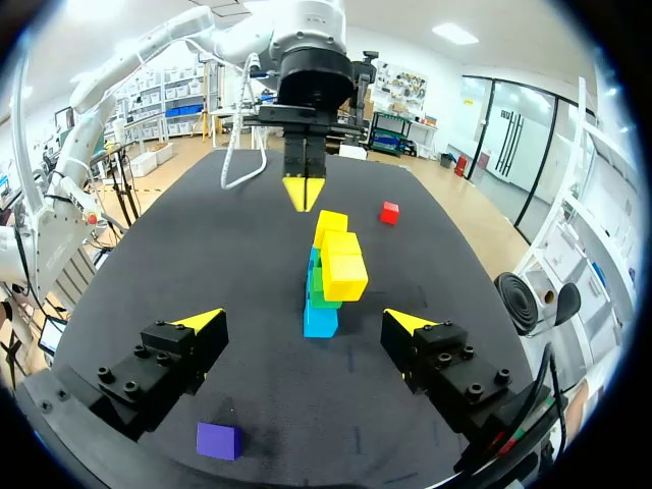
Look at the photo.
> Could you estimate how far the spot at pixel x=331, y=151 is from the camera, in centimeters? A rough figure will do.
294cm
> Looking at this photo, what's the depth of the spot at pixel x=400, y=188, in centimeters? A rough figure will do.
53cm
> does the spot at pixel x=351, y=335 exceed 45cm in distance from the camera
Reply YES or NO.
NO
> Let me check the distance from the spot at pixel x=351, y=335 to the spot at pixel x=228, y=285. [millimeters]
155mm
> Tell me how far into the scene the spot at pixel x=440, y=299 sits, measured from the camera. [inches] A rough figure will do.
10in
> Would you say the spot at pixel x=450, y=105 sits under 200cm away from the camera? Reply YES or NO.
NO
